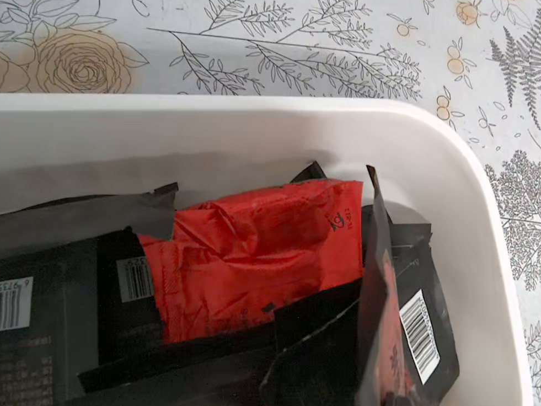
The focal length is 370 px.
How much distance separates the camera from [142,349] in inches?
6.17

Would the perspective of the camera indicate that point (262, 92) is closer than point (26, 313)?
No

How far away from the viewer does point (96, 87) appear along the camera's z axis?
206 mm

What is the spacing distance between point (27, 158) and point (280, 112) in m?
0.088

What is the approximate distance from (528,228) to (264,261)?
0.601 feet

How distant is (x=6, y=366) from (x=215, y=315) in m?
0.068

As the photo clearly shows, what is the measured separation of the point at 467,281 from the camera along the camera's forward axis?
0.159 metres

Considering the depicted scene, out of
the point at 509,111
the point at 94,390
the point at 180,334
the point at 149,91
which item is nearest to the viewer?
the point at 94,390

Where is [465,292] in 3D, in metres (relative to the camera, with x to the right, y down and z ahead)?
(0.093, 0.041, 0.162)

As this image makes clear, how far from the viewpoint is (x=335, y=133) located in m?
0.159

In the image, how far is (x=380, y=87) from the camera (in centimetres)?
22.1

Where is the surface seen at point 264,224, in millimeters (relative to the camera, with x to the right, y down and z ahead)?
(-1, 8, 149)

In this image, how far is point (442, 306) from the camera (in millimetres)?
154

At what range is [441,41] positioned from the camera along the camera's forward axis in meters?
0.232

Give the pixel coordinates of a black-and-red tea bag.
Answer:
[374,329]

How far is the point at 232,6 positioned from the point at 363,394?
0.667 ft

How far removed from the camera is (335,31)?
8.86 inches

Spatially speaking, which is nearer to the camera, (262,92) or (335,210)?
(335,210)
